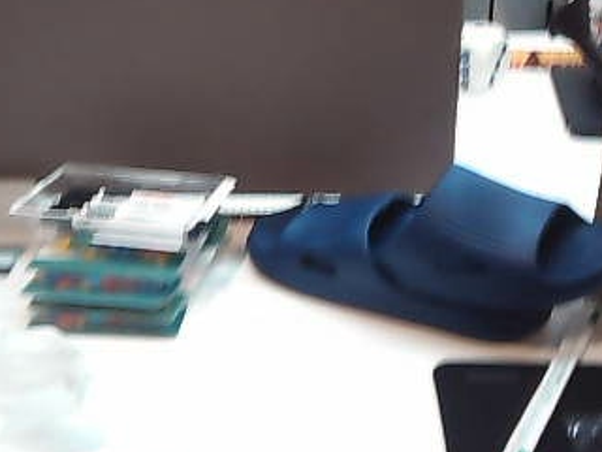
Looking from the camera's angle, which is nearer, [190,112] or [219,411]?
[219,411]

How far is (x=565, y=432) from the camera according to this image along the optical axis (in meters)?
0.578

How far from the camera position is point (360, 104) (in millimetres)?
818

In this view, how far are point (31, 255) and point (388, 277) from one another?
358mm

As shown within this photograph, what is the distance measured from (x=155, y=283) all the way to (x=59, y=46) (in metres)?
0.269

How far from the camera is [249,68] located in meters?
0.807

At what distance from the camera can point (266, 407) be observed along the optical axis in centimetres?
61.1

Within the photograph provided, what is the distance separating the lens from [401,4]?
0.771 meters

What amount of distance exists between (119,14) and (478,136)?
0.492m

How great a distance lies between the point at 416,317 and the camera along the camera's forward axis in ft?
2.271

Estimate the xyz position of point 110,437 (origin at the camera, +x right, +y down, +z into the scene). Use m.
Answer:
(-0.131, 0.145, 0.585)

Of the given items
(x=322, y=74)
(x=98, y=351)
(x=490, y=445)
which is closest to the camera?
(x=490, y=445)

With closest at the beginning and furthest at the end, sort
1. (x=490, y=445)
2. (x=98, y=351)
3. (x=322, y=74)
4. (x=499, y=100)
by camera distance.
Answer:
(x=490, y=445), (x=98, y=351), (x=322, y=74), (x=499, y=100)

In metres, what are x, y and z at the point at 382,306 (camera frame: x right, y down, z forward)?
(0.066, 0.065, 0.701)

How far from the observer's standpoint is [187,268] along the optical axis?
73.4 cm

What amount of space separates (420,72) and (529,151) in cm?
27.9

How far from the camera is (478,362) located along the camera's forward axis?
64.8 centimetres

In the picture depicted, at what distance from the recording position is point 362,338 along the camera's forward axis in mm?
684

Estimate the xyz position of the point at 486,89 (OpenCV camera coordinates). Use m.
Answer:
(0.262, -0.193, 1.219)

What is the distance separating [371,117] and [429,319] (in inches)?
8.93

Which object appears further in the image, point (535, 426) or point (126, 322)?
point (126, 322)

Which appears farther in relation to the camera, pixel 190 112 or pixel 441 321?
pixel 190 112

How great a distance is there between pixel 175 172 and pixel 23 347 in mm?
380
